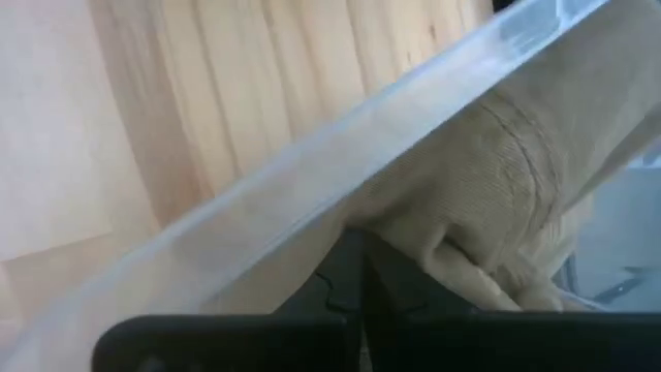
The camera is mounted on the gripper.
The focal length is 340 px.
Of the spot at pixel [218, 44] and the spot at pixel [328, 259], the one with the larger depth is the spot at pixel [218, 44].
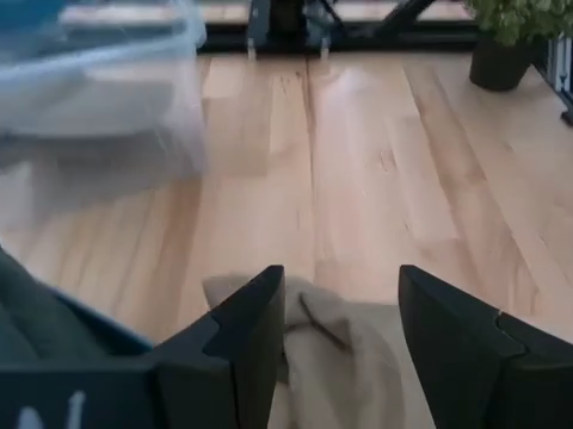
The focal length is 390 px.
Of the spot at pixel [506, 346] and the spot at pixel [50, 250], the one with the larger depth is the spot at pixel [50, 250].
